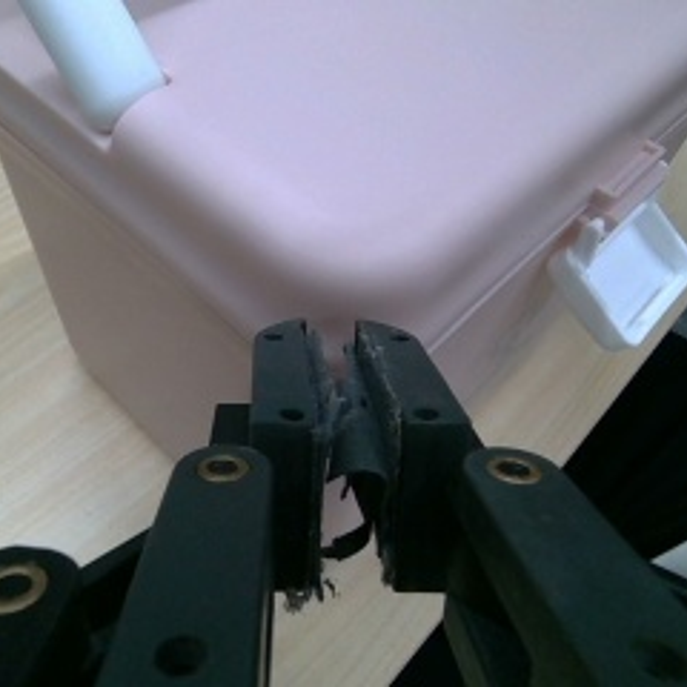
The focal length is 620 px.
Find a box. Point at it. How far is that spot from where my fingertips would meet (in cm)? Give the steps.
Where the fingertips would meet: pixel (330, 384), depth ~ 11.4 cm
Box: pixel (373, 150), depth ~ 12.7 cm
Forward = object depth - fingertip depth = 12.7 - 11.4 = 1.3 cm
Right of the fingertips ~ 1.0 cm
Down from the fingertips ~ -4.7 cm
Distance = sqrt(forward**2 + right**2 + down**2) = sqrt(1.3**2 + 1.0**2 + (-4.7)**2) = 5.0 cm
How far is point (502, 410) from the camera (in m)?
0.268
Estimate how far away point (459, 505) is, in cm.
7.3
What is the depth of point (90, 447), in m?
0.248
